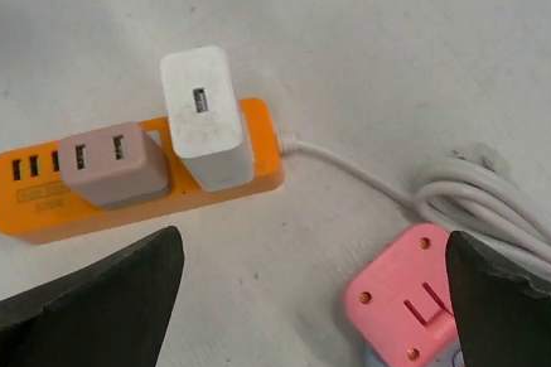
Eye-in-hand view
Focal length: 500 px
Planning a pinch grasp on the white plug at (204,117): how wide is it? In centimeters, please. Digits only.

3.2

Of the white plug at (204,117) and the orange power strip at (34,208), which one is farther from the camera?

orange power strip

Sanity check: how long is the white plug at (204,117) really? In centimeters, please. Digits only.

7.0

